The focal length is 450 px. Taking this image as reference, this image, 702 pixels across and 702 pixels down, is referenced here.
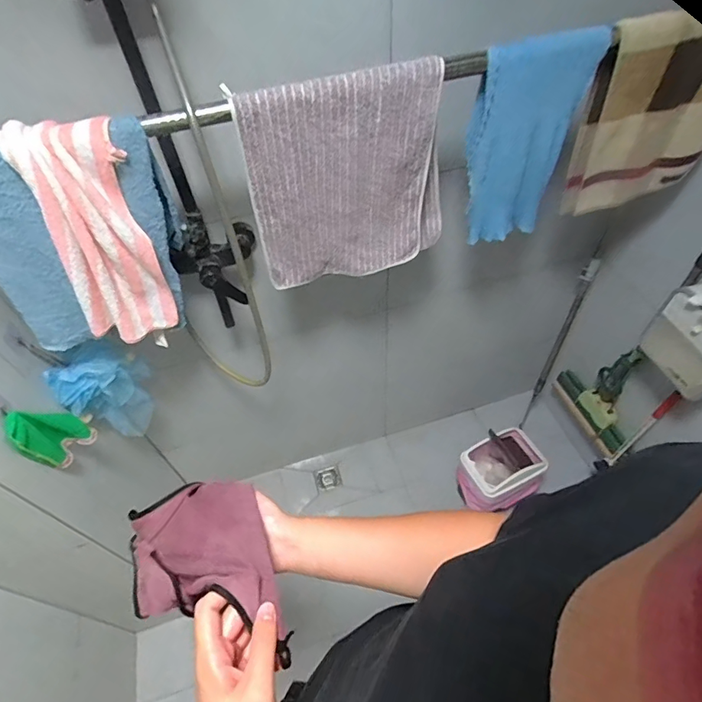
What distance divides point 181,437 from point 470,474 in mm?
949

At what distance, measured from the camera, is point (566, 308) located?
1.385 metres

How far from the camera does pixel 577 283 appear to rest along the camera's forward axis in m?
1.296

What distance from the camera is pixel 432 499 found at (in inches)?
69.71

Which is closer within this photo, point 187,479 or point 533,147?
point 533,147

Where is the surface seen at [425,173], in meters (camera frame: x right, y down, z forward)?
(0.133, -0.315, 0.799)

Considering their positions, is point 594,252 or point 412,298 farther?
point 412,298

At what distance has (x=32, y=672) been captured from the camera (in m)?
1.136

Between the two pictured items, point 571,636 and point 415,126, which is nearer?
point 571,636

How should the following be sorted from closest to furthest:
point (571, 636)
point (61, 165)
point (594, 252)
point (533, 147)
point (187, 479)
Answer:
point (571, 636), point (61, 165), point (533, 147), point (594, 252), point (187, 479)

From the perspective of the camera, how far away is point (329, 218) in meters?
0.804

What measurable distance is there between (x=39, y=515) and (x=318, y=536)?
0.580m

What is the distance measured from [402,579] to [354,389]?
44.87 inches

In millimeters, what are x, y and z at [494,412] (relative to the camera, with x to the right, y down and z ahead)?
(559, 240, 1750)

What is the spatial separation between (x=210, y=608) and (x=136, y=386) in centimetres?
72.0

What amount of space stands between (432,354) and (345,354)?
31.3 cm

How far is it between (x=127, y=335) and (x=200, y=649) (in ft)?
1.894

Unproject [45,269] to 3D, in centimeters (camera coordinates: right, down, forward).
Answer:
(-49.2, -13.1, 72.6)

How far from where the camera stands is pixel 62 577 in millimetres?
998

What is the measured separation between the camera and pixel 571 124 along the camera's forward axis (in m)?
0.775

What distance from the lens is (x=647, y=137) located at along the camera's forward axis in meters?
0.796

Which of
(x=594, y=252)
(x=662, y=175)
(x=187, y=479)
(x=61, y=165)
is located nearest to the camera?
(x=61, y=165)

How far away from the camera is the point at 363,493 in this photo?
1.693m
